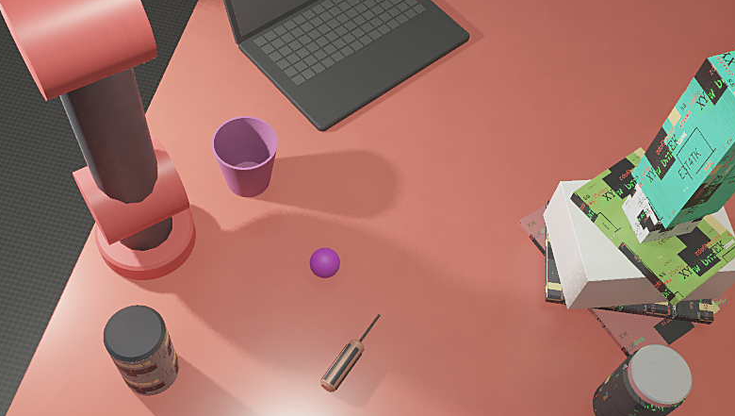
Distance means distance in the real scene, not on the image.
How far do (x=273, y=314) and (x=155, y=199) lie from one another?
0.213 m

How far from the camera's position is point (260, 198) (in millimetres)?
1102

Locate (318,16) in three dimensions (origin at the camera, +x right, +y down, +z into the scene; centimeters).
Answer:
(-7.7, -30.4, 126.8)

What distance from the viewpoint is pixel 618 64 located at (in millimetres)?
1279

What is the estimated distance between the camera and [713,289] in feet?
3.342

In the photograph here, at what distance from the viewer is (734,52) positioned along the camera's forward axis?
777 millimetres

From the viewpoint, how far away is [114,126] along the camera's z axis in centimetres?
78.5

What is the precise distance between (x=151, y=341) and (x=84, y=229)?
99.6cm

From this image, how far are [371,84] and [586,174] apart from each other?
1.134ft

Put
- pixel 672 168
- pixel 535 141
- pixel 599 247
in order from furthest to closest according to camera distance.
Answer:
pixel 535 141, pixel 599 247, pixel 672 168

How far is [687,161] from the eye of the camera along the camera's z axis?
84.1 centimetres

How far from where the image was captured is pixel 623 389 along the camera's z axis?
0.886 m

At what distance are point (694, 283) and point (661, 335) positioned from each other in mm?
117

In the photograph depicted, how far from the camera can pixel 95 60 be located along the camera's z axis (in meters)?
0.685

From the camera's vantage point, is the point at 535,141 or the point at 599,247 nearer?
the point at 599,247

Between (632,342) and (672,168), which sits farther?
(632,342)

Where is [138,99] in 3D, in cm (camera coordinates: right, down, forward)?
(-22.8, -10.8, 79.7)

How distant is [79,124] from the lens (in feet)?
2.560

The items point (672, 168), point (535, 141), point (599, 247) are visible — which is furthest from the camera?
point (535, 141)

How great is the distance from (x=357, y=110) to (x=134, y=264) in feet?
1.308

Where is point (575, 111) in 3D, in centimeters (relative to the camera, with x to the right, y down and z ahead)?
(31.9, -14.8, 122.2)

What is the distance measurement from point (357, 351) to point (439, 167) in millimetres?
314
